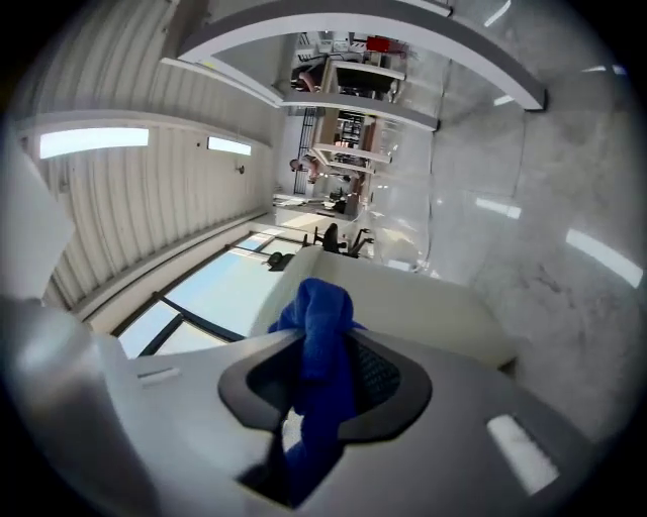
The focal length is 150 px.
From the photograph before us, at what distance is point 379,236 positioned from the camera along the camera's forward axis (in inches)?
47.24

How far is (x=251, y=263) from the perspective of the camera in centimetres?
260.4

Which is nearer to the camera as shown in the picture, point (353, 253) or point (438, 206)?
point (438, 206)

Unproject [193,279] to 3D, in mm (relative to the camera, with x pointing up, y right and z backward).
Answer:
(-387, -2069, -1917)

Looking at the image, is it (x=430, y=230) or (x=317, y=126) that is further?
(x=317, y=126)

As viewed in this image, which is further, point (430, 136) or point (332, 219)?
point (332, 219)

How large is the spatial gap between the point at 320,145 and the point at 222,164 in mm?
2487

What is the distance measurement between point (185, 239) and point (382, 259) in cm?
288.1

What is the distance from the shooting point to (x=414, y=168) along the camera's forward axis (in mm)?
690

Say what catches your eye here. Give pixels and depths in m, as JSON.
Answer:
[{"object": "cloth", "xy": [321, 347], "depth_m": 0.079}]

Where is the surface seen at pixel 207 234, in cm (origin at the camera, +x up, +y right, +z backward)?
(35.7, -217.2, -236.5)

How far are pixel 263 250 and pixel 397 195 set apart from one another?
8.773 feet

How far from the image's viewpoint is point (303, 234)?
340.3cm

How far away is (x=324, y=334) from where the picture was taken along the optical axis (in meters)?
0.084

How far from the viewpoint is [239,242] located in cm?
314.8

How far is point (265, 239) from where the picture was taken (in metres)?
3.427

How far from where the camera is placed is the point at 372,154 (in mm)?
1145

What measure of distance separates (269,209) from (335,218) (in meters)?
2.478
